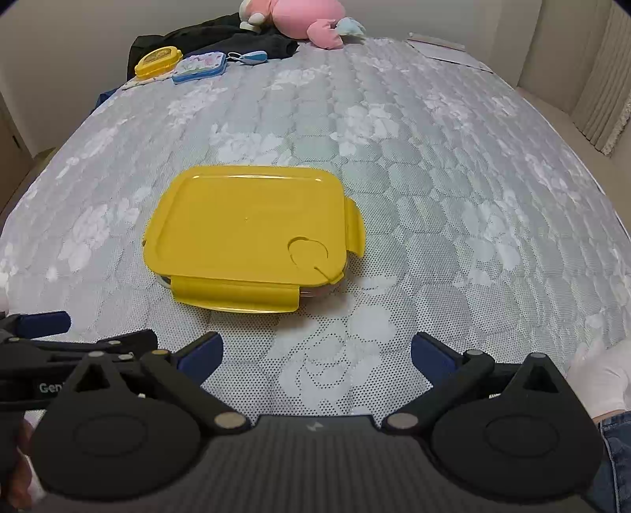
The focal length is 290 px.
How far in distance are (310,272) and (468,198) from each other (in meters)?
0.29

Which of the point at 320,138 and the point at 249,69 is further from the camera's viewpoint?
the point at 249,69

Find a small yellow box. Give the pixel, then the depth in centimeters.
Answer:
[157,61], 64.9 centimeters

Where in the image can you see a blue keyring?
[252,58]

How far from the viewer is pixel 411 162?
434 mm

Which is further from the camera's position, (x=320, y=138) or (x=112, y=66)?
(x=112, y=66)

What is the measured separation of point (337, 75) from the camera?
2.089 ft

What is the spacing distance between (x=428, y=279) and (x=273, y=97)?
496 millimetres

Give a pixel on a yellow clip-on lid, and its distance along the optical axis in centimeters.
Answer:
(252,233), 26.9 centimeters

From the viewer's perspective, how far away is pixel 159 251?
0.25 meters

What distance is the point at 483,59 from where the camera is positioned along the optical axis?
97.4 centimetres

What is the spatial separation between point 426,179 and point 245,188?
10.78 inches

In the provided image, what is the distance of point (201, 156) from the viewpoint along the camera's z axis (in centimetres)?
43.6

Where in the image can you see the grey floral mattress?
(453, 177)

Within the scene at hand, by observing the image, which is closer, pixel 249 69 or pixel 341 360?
pixel 341 360

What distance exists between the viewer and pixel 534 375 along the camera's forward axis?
0.227 feet

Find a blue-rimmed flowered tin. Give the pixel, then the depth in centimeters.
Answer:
(200, 66), 62.7 centimeters

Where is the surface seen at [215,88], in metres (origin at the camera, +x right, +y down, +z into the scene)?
(-0.241, -0.429, 0.596)

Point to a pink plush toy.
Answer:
[303,17]

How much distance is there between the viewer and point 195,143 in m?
0.46

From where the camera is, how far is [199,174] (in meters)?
0.30

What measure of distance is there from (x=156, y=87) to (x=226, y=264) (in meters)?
0.75

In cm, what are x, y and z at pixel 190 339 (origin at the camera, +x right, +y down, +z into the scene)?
(-12.7, 7.6, 27.5)
